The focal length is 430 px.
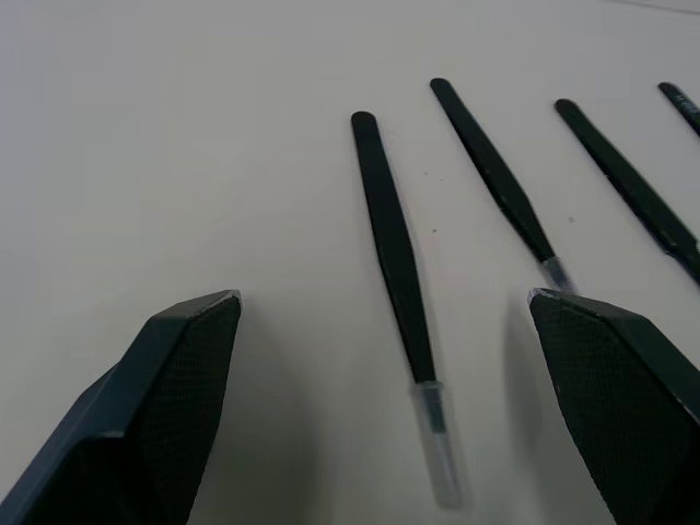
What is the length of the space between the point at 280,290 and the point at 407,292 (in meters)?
0.03

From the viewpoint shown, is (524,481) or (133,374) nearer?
(133,374)

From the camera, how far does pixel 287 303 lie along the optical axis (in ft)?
0.35

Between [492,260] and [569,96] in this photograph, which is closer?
[492,260]

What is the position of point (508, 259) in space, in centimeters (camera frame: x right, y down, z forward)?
(4.5, 0.0, 11.9)

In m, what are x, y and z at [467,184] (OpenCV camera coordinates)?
(0.038, -0.024, 0.135)

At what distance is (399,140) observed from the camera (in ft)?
0.47

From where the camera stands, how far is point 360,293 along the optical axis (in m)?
0.11

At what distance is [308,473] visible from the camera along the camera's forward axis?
0.283 ft

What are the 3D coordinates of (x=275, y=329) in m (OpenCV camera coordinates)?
(-0.017, 0.016, 0.103)

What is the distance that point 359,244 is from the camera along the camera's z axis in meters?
0.12

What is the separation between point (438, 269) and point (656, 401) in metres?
0.06

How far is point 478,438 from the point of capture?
92 mm

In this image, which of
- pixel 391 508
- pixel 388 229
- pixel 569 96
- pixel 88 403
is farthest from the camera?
pixel 569 96

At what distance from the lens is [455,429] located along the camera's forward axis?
3.65 inches

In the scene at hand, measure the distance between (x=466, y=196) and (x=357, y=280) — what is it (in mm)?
47

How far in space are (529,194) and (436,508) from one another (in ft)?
0.31

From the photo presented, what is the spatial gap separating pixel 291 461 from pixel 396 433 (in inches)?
0.88

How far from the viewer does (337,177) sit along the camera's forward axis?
0.430 feet

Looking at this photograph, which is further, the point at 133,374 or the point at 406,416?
the point at 406,416

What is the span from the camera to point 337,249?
0.12m

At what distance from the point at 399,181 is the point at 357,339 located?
54mm

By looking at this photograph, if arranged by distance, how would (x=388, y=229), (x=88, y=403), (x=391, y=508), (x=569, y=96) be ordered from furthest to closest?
(x=569, y=96) → (x=388, y=229) → (x=391, y=508) → (x=88, y=403)
